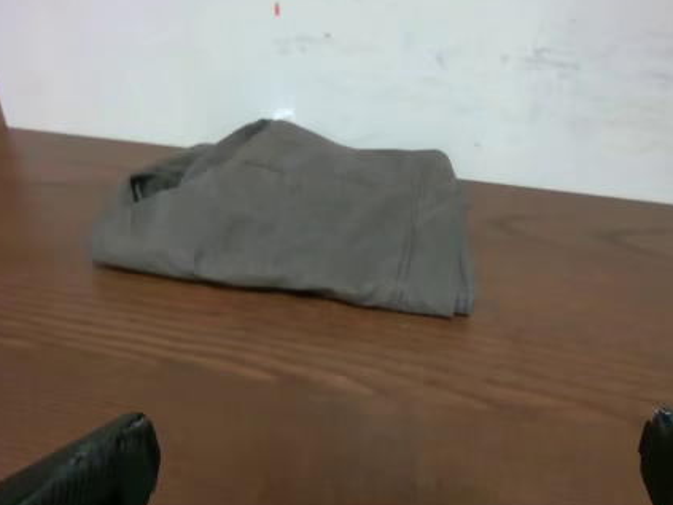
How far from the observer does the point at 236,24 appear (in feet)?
1.825

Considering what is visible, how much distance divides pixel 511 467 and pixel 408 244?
19.3 centimetres

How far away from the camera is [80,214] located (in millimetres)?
506

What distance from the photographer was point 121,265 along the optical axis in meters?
0.408

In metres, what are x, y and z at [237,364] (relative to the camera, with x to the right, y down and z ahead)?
(-0.062, 0.072, 0.344)

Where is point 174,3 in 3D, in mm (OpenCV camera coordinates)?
(-166, -257, 559)

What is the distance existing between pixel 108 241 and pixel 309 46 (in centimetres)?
28.9

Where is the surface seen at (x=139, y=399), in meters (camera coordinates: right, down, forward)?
(-0.115, 0.086, 0.319)

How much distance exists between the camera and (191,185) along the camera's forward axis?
0.446m

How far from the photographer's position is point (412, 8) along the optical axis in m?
0.509

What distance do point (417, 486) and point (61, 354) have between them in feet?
0.789

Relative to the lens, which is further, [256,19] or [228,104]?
[228,104]

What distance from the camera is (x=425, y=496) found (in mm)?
262

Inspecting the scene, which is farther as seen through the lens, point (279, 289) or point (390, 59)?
point (390, 59)

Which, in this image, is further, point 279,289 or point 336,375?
point 279,289

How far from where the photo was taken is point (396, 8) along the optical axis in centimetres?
51.2

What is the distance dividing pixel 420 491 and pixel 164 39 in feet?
1.724

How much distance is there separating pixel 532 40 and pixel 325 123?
23.7 cm

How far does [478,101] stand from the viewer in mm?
541

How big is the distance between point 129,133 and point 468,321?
1.573 ft

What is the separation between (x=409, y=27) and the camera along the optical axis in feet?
1.703

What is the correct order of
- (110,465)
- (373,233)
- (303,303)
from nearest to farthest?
(110,465)
(303,303)
(373,233)

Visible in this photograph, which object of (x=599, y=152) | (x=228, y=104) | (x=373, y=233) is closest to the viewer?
(x=373, y=233)
